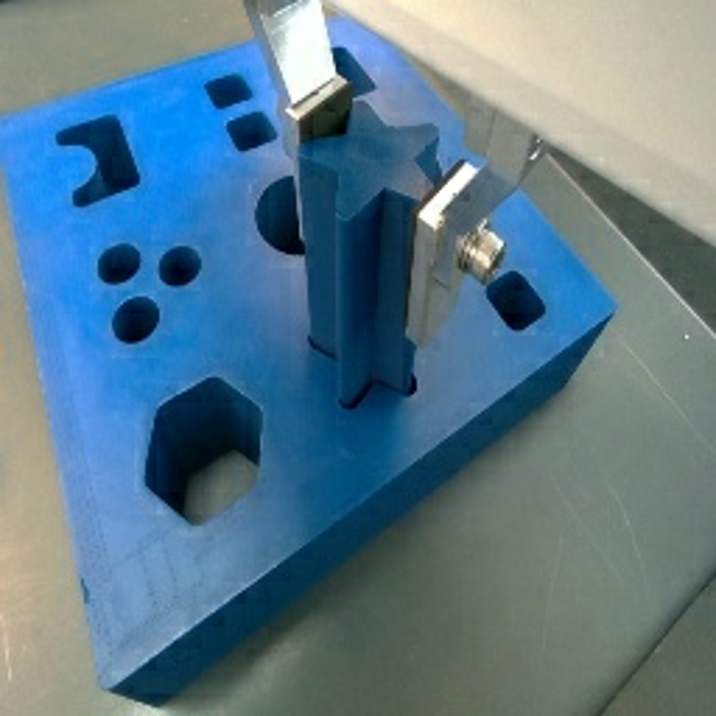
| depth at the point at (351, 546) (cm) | 18.0 |
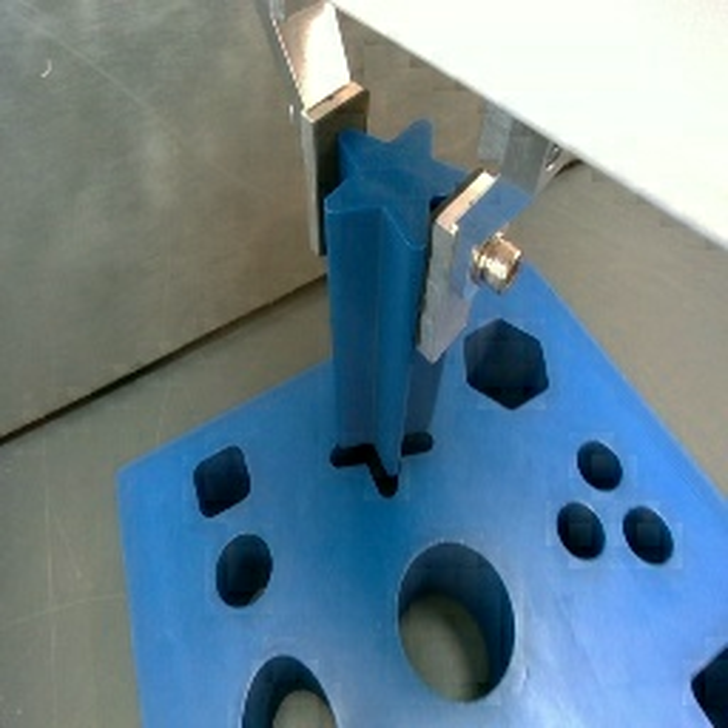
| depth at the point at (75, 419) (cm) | 27.6 |
